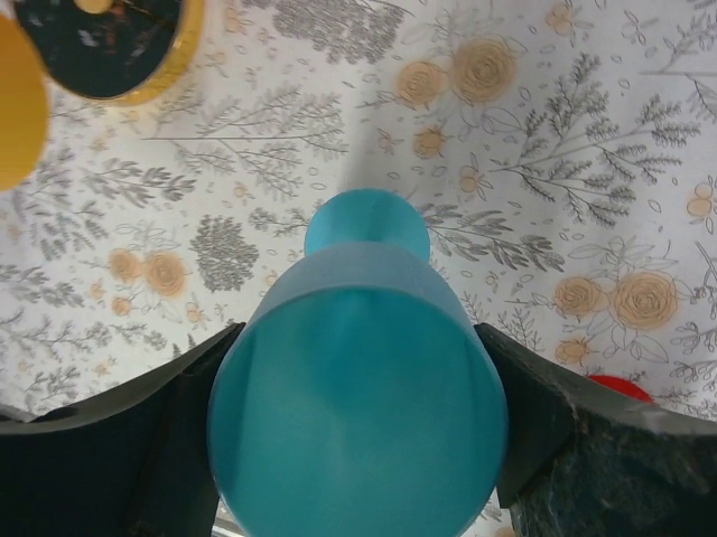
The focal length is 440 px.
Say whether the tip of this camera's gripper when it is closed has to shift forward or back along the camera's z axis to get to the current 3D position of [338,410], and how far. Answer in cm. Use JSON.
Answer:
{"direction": "back", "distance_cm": 3.2}

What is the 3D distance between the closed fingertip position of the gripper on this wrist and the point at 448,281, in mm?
173

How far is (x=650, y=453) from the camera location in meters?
0.054

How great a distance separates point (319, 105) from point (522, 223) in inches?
6.33

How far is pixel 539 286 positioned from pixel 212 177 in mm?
253

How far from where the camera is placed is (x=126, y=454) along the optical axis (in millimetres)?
69

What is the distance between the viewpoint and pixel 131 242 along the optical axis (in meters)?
0.367

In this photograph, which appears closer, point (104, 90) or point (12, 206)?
point (104, 90)

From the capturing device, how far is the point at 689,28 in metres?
0.248

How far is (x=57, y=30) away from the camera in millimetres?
321

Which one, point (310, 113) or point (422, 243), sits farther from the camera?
point (310, 113)

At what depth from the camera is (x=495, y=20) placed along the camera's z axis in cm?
27.0

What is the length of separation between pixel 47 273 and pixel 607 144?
46.4 centimetres

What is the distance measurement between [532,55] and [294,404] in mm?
260

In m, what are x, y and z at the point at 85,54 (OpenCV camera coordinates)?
(-0.204, -0.162, 0.320)

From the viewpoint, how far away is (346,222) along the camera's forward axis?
0.805 ft

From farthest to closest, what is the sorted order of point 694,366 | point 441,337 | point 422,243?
point 694,366, point 422,243, point 441,337

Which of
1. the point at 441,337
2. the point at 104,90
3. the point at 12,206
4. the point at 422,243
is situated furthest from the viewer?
the point at 12,206

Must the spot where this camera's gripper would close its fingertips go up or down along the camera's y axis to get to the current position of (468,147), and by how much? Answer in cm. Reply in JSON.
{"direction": "up", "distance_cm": 10.2}

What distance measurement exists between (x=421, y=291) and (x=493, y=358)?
0.033 meters

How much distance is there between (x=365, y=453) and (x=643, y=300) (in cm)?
25.1

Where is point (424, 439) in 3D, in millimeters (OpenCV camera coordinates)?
(16, 42, 111)

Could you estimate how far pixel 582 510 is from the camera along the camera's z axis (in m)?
0.073

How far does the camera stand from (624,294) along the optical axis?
284 millimetres

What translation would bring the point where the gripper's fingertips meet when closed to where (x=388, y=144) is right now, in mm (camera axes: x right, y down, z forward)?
(18, -107, 152)

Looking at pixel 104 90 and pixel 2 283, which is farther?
pixel 2 283

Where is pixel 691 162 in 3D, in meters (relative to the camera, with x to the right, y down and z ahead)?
(0.198, -0.067, 0.261)
